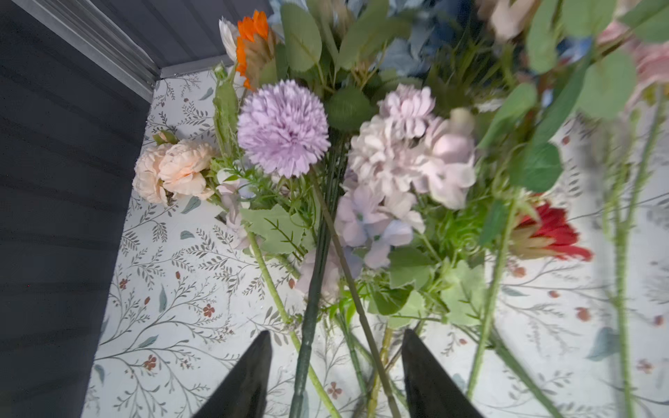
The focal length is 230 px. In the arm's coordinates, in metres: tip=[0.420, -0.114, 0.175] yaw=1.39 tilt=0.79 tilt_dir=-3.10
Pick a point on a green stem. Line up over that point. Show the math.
Green stem: at (324, 396)
Where the gripper would land: (364, 308)
Gap right in the image ~ -0.041 m
Gap up in the image ~ -0.074 m
Image right, in the arm's axes = (cos(yaw), sin(yaw)) = (cos(1.39), sin(1.39)) = (0.180, 0.984)
Image up, in the arm's axes = (-sin(yaw), cos(yaw)) = (-0.984, 0.180)
Move = gap right * image right + gap up * image up = -0.041 * (0.180, 0.984) + (-0.074) * (-0.984, 0.180) = (0.065, -0.054) m
Target = tip + move = (0.420, -0.114) + (0.065, -0.054) = (0.485, -0.168) m
Distance to move = sqrt(0.065**2 + (-0.054)**2) = 0.085 m
Already lined up (within 0.02 m)? 0.085 >= 0.02, so no
